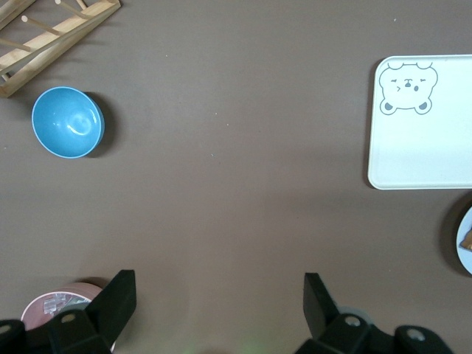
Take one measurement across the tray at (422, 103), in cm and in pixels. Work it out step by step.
Real span ≈ 26.7 cm
Opposite edges: (420, 56), (420, 188)
Span in pixels = 188 - 56 = 132 px
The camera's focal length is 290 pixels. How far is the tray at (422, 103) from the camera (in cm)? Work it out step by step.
Depth = focal length × real span / span in pixels = 290 × 26.7 / 132 = 58.7 cm
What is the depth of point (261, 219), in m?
0.63
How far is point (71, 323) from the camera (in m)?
0.10
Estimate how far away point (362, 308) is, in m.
0.67
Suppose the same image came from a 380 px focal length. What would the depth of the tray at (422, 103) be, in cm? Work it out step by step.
Depth = focal length × real span / span in pixels = 380 × 26.7 / 132 = 76.9 cm
